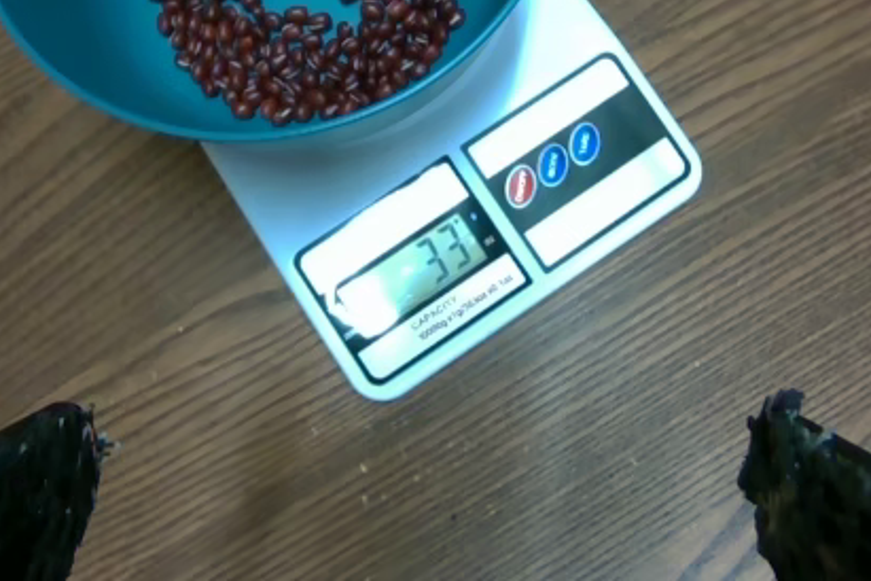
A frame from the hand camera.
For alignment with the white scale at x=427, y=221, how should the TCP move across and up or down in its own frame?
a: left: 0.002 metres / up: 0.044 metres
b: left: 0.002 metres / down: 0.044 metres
b
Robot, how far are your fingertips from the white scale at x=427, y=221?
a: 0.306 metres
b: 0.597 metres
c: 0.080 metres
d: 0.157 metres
d
